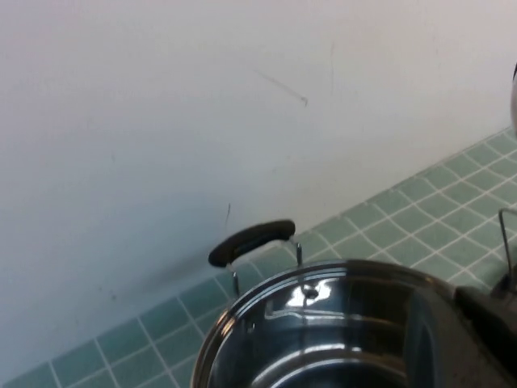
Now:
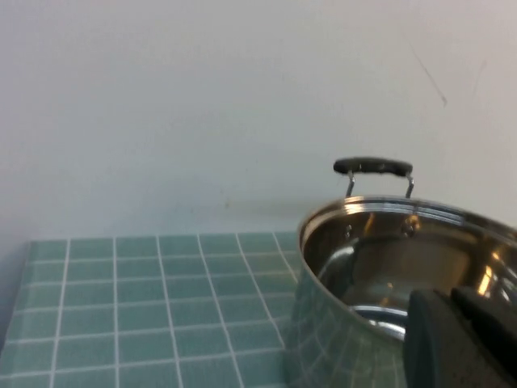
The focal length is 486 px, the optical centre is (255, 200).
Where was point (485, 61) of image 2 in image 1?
[334, 46]
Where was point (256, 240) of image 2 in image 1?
[161, 314]
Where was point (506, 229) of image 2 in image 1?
[405, 273]
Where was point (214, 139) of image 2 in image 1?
[66, 251]
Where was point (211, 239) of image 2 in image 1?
[111, 337]
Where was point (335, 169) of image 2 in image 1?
[211, 263]
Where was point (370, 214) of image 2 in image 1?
[264, 301]
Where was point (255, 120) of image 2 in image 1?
[105, 211]
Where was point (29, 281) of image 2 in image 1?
out of view
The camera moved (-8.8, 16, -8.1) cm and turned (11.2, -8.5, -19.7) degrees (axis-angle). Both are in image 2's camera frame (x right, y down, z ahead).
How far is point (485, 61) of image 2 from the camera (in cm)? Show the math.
In image 1: (334, 46)
Lens distortion: small
With the camera's turn undone = (334, 46) rotated by (-11.2, 8.5, 19.7) degrees = (437, 187)
Disparity in y = 187 − 61 = 126 px
Pixels from centre = 187 − 200 = -13 px
Depth = (focal length × move down − pixels from centre × move ahead) ÷ disparity = (486 × 16 − (-13) × (-8.1)) ÷ 126 = (7776 − 105.3) ÷ 126 = 7670.7 ÷ 126 = 60.9 cm
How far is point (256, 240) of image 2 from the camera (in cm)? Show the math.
In image 1: (161, 314)
Lens distortion: small
With the camera's turn undone = (161, 314) rotated by (-11.2, 8.5, 19.7) degrees = (179, 386)
Disparity in y = 386 − 240 = 146 px
Pixels from centre = 386 − 200 = 186 px
Depth = (focal length × move down − pixels from centre × move ahead) ÷ disparity = (486 × 16 − 186 × (-8.1)) ÷ 146 = (7776 − (-1506.6)) ÷ 146 = 9282.6 ÷ 146 = 63.6 cm
